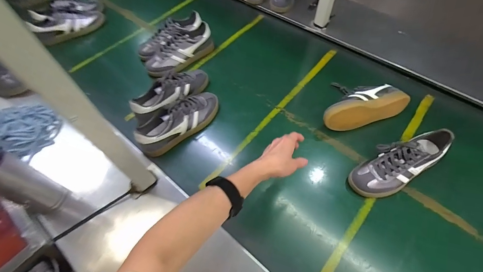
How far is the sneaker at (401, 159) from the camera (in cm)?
61.9
